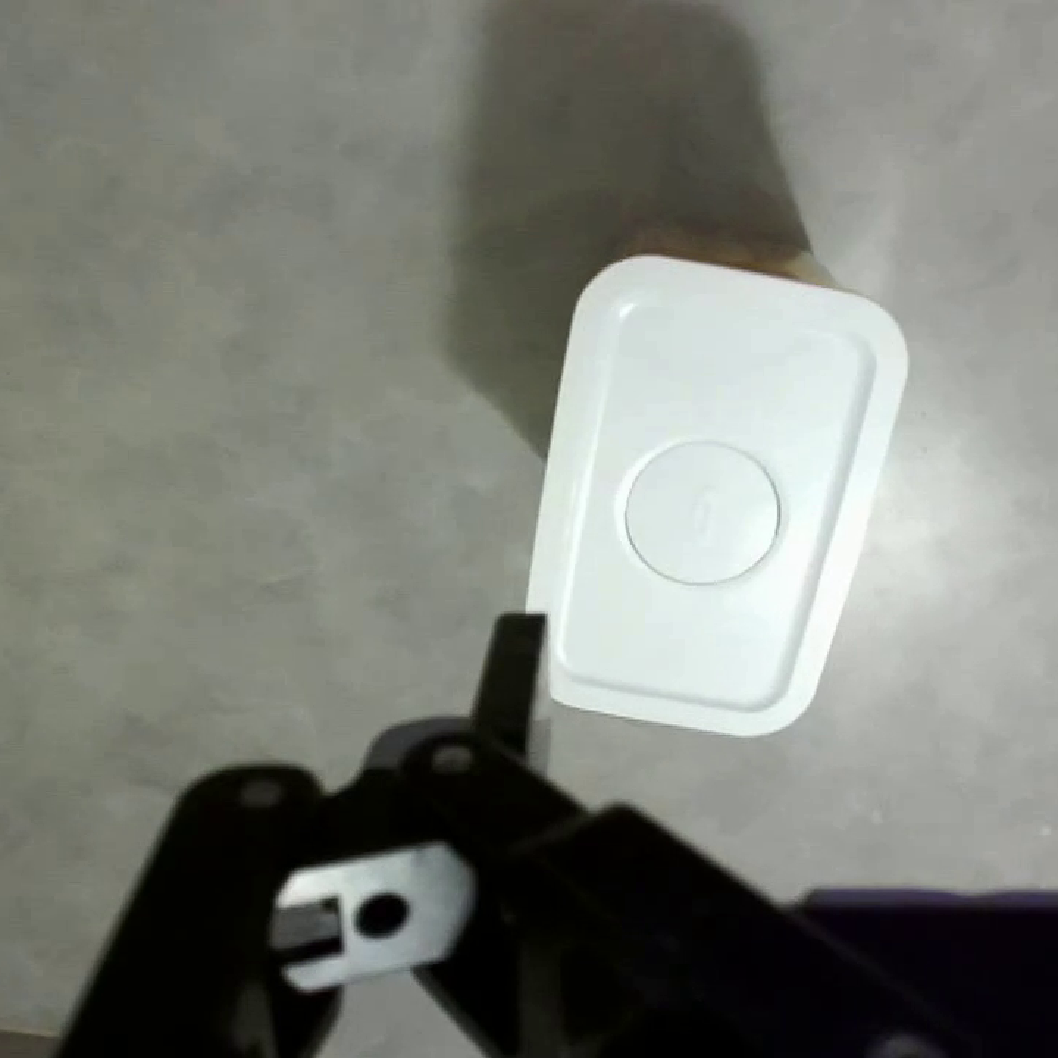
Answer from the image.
<question>Tell me how long the white lid is, end to end. In cm, please. Digits only.</question>
<answer>15.7</answer>
<question>Before I do anything, I need to know how wide the white lid is. In cm, please. Digits only.</question>
<answer>10.6</answer>
<question>How wide does the hand have to open to take the round white button (cm)? Digits only.</question>
<answer>5.0</answer>
